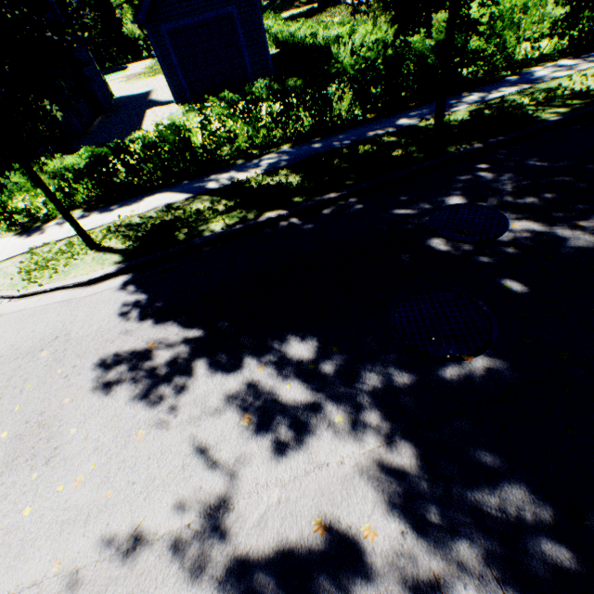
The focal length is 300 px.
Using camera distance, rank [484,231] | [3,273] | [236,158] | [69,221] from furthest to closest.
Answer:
1. [236,158]
2. [3,273]
3. [69,221]
4. [484,231]

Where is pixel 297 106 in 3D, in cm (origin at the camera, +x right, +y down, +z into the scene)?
(1, -505, 786)

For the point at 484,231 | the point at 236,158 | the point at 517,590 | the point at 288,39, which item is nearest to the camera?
the point at 517,590

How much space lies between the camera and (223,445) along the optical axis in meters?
3.06

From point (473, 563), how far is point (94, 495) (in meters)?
3.40

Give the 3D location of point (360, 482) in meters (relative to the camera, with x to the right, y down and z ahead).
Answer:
(0.56, 1.63, 2.61)

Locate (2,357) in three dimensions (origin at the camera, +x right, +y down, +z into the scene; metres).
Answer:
(-4.58, 0.94, 4.61)

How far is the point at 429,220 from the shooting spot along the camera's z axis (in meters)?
4.97

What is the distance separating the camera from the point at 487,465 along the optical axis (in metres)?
2.52

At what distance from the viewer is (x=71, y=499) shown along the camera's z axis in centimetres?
298

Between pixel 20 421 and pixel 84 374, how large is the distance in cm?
83

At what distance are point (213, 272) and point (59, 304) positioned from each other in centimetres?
286

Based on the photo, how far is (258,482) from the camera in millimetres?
2760

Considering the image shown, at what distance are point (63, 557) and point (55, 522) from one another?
0.36 m

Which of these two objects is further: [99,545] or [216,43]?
[216,43]

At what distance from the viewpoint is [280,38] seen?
65.5 feet

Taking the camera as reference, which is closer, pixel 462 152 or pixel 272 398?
pixel 272 398

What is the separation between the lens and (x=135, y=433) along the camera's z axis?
334 centimetres

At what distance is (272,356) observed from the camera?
12.1ft

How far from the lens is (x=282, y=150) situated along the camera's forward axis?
319 inches

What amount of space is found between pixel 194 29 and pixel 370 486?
18.4m

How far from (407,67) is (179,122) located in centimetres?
654

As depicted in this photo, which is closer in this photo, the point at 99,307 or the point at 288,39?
the point at 99,307
